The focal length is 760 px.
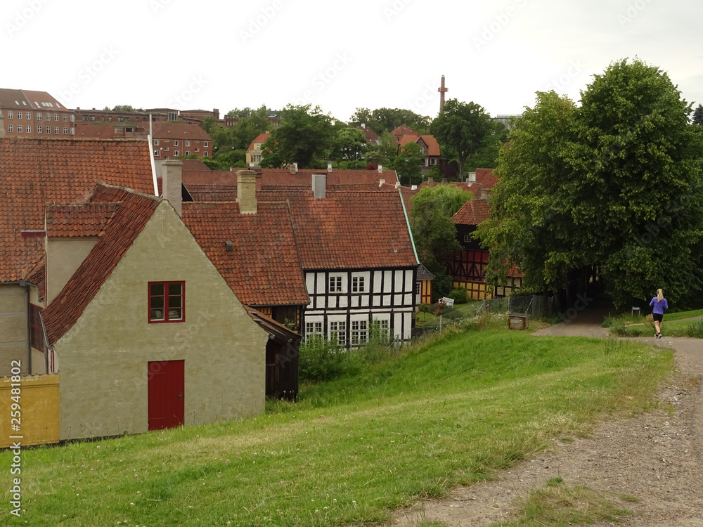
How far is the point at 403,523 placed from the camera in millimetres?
9586

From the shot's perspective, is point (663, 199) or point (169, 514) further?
point (663, 199)

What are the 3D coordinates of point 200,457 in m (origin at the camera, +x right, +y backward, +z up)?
(-2.61, -13.06, -3.35)

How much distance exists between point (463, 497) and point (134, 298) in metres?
11.2

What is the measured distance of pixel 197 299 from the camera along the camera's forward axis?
19.5 metres

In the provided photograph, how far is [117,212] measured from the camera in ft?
71.4

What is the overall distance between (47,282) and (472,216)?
4107 centimetres

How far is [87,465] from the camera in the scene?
1343 centimetres

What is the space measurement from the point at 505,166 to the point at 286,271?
17.6 metres

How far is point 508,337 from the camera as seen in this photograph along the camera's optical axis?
26.5m

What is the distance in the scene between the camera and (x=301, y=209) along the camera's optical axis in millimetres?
37031

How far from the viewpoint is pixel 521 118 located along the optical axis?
141 ft

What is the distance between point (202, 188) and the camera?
40844mm

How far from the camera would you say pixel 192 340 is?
1964 centimetres

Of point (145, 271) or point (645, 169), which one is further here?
point (645, 169)

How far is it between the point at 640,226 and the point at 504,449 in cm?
2272

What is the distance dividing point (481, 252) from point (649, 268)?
2688cm

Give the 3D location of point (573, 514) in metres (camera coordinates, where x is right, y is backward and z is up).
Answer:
(2.85, -9.74, -3.23)

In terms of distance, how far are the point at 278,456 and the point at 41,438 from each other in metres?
8.05

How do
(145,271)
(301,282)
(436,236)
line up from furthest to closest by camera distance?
1. (436,236)
2. (301,282)
3. (145,271)

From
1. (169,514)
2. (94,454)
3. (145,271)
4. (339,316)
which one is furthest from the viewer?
(339,316)

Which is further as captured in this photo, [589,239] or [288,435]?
[589,239]

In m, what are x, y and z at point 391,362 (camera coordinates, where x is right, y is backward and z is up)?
(1.50, -28.61, -3.76)
